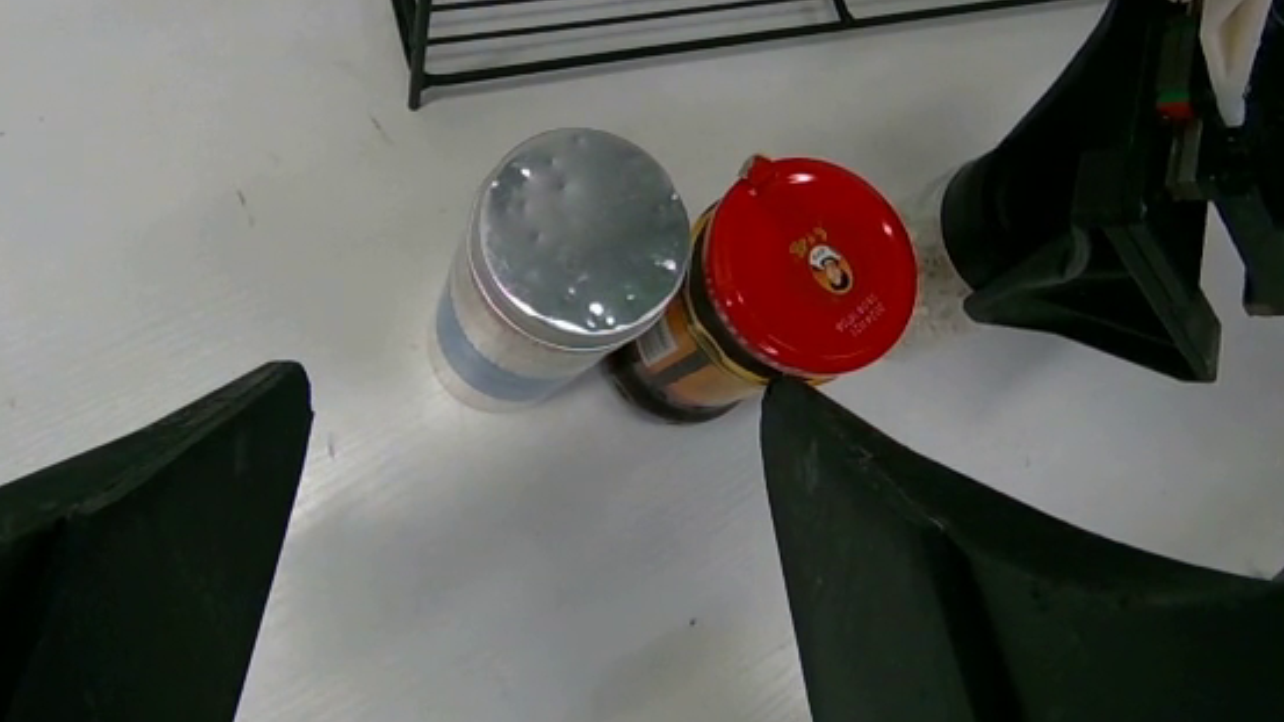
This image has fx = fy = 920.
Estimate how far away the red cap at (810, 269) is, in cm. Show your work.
True size ≈ 6.5 cm
Edges: (711, 219), (908, 318)
Size in the image = √((908 - 711)² + (318 - 219)²) = 220 px
Depth = focal length × true size / size in the image = 920 × 6.5 / 220 = 27.2 cm
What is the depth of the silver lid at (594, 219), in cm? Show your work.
True size ≈ 5.8 cm
Edges: (511, 321), (649, 155)
Size in the image = √((649 - 511)² + (321 - 155)²) = 216 px
Depth = focal length × true size / size in the image = 920 × 5.8 / 216 = 24.7 cm
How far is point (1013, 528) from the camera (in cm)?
8.4
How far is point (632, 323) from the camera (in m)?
0.233
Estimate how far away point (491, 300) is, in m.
0.238
